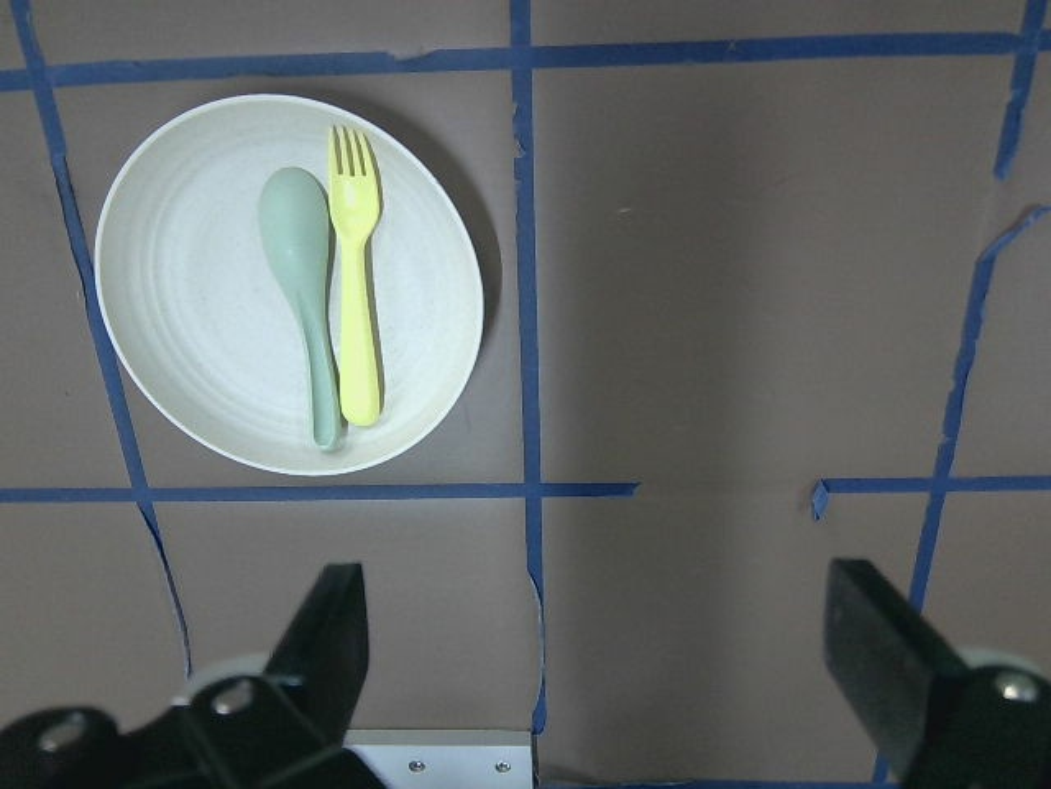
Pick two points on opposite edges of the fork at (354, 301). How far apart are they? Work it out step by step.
Actual size ~ 15.4 cm
Endpoints: (354, 130), (354, 424)
Size in the image = 424 - 130 = 294 px
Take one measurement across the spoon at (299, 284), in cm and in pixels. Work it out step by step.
Actual size ~ 14.6 cm
Endpoints: (288, 168), (316, 442)
Size in the image = sqrt((316 - 288)**2 + (442 - 168)**2) = 275 px
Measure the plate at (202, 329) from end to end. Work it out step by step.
Actual size ~ 19.3 cm
Endpoints: (97, 285), (480, 285)
Size in the image = 480 - 97 = 383 px
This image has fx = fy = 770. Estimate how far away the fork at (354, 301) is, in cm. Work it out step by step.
Depth = focal length * actual size / size in the image = 770 * 15.4 / 294 = 40.3 cm
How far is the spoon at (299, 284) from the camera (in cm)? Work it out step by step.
Depth = focal length * actual size / size in the image = 770 * 14.6 / 275 = 40.9 cm
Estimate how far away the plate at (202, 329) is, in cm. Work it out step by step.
Depth = focal length * actual size / size in the image = 770 * 19.3 / 383 = 38.8 cm
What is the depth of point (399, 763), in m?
0.537
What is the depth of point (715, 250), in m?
0.399
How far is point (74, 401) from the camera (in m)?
0.443
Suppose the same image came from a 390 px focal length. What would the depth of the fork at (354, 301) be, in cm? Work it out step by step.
Depth = focal length * actual size / size in the image = 390 * 15.4 / 294 = 20.4 cm
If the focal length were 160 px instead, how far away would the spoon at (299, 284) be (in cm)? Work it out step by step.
Depth = focal length * actual size / size in the image = 160 * 14.6 / 275 = 8.5 cm
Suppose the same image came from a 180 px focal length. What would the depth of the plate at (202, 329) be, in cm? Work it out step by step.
Depth = focal length * actual size / size in the image = 180 * 19.3 / 383 = 9.1 cm
